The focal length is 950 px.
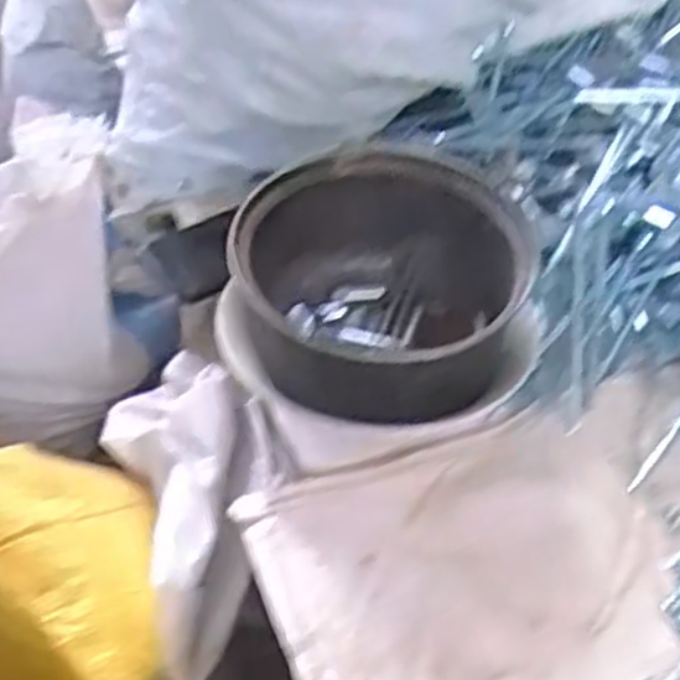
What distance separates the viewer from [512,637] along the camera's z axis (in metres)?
0.477

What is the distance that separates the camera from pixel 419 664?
1.517 feet

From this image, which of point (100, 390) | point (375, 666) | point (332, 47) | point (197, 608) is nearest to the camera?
point (375, 666)

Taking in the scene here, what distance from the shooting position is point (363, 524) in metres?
0.522

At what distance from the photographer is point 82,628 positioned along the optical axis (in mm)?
586

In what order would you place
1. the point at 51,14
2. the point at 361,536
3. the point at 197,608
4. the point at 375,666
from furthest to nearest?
the point at 51,14 → the point at 197,608 → the point at 361,536 → the point at 375,666

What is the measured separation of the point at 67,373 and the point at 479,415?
0.405 meters

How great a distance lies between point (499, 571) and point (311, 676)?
11.2cm

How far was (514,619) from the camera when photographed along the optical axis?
484 mm

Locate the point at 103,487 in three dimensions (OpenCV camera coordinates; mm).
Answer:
(-166, 103, 681)

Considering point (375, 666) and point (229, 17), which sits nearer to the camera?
point (375, 666)

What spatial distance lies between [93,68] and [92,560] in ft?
2.258

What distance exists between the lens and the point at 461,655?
1.533 feet

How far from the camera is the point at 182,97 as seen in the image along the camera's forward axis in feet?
2.337

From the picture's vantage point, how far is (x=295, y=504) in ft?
1.736

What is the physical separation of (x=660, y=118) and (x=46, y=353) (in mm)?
536

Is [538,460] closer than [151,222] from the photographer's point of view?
Yes

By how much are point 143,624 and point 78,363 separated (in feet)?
0.947

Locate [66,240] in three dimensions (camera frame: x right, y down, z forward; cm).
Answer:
(-22.6, -8.2, 79.3)

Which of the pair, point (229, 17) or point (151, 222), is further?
point (151, 222)

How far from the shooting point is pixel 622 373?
614 millimetres

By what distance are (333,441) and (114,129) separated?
37.5 cm

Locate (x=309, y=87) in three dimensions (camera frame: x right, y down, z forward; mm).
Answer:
(-22, -179, 665)
